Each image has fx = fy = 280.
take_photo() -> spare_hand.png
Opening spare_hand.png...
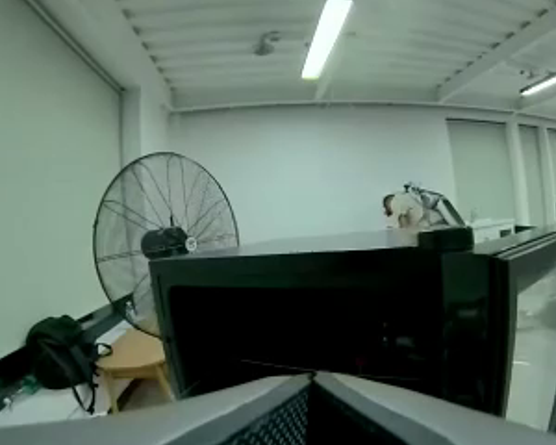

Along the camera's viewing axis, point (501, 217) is 3.56 metres out.
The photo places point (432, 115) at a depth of 3.58 metres.
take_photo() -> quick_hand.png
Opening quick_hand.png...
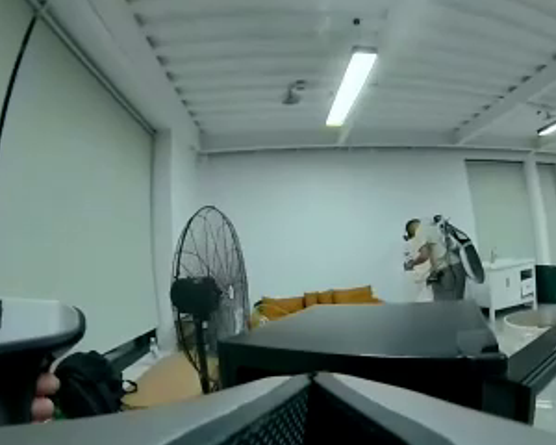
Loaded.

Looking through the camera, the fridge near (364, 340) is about 0.35 metres away.
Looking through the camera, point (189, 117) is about 3.15 metres away.
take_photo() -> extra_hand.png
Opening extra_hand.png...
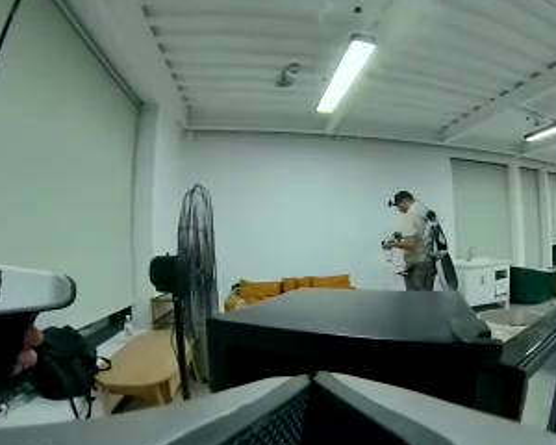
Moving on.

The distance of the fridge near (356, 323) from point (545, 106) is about 4.13 metres.
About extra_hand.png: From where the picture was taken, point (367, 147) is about 3.70 metres away.
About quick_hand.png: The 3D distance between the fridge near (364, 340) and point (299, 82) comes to 2.76 metres.
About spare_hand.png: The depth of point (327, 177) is 3.53 metres.
